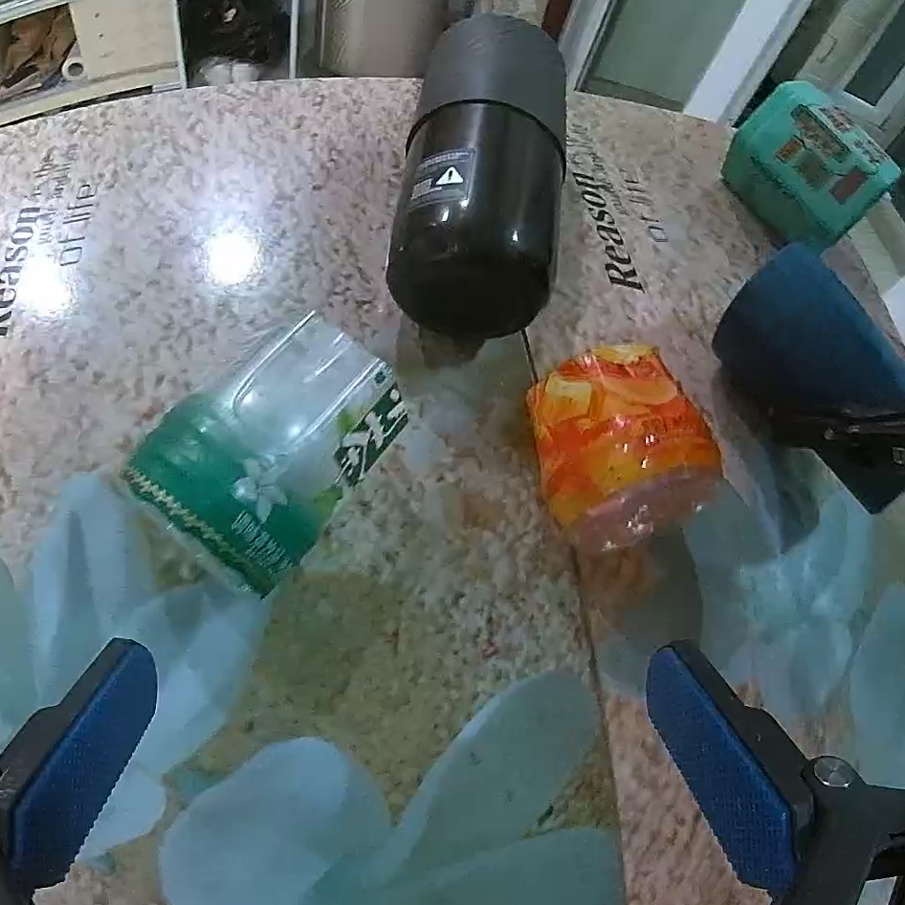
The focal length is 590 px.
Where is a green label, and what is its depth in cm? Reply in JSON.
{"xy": [271, 454], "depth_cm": 15.8}
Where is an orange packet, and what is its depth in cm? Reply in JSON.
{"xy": [620, 450], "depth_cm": 17.7}
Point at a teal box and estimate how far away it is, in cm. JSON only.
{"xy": [806, 172], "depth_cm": 25.8}
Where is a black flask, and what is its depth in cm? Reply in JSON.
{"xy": [478, 196], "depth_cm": 19.7}
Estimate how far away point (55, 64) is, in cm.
116.8
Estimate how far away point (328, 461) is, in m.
0.170
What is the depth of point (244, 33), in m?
1.226
